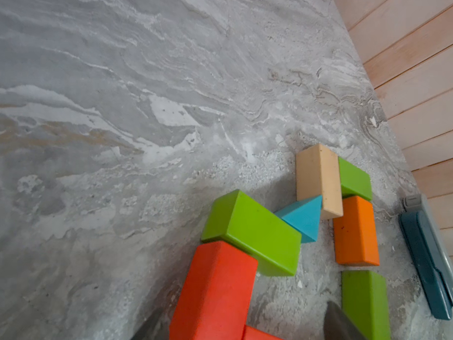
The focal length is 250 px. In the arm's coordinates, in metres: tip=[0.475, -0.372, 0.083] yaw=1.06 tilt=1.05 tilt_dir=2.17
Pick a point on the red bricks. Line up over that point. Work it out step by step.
Red bricks: at (213, 306)
Going straight down, the gripper lands at: (206, 309)
Offset right in the picture ≈ 0.004 m
Offset up in the picture ≈ 0.001 m
Picture right, in the arm's axes = (cos(yaw), sin(yaw)) = (cos(1.06), sin(1.06)) = (0.489, 0.872)
Picture up, in the arm's axes = (-sin(yaw), cos(yaw)) = (-0.872, 0.489)
Move = offset right × picture right + offset up × picture up = 0.004 × (0.489, 0.872) + 0.001 × (-0.872, 0.489) = (0.001, 0.004) m
Goal = tip + move = (0.475, -0.372) + (0.001, 0.004) = (0.476, -0.368) m
Length of the move = √(0.001² + 0.004²) = 0.004 m
Lined up already (within 0.02 m)? 0.004 < 0.02, so yes
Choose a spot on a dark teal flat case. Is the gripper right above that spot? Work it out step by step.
Dark teal flat case: at (426, 256)
Going straight down, the gripper lands at: (206, 309)
Offset right in the picture ≈ 0.350 m
Offset up in the picture ≈ 0.048 m
Picture right, in the arm's axes = (cos(yaw), sin(yaw)) = (cos(1.06), sin(1.06)) = (0.489, 0.872)
Picture up, in the arm's axes = (-sin(yaw), cos(yaw)) = (-0.872, 0.489)
Move = offset right × picture right + offset up × picture up = 0.350 × (0.489, 0.872) + 0.048 × (-0.872, 0.489) = (0.129, 0.329) m
Goal = tip + move = (0.475, -0.372) + (0.129, 0.329) = (0.604, -0.043) m
Length of the move = √(0.129² + 0.329²) = 0.353 m
Lined up (within 0.02 m)? 0.353 ≥ 0.02, so no
